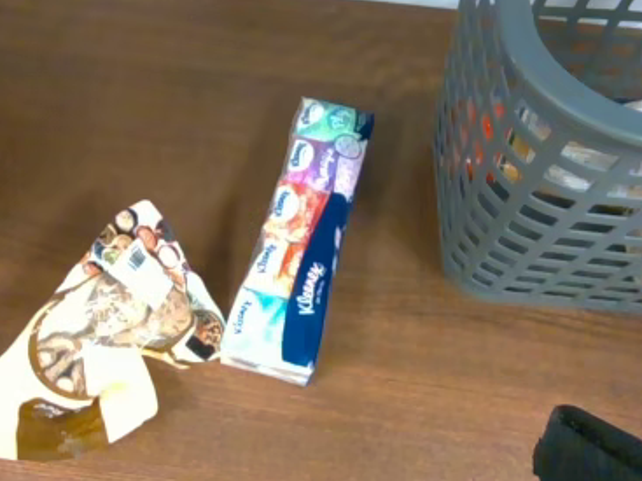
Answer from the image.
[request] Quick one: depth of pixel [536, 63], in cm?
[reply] 28.7 cm.
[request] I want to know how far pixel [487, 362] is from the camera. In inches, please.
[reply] 19.8 in.
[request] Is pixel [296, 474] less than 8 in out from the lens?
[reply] No.
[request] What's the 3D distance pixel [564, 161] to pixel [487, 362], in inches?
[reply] 9.2 in.
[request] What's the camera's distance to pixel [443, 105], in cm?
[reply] 53.9 cm.
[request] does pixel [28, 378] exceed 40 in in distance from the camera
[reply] No.
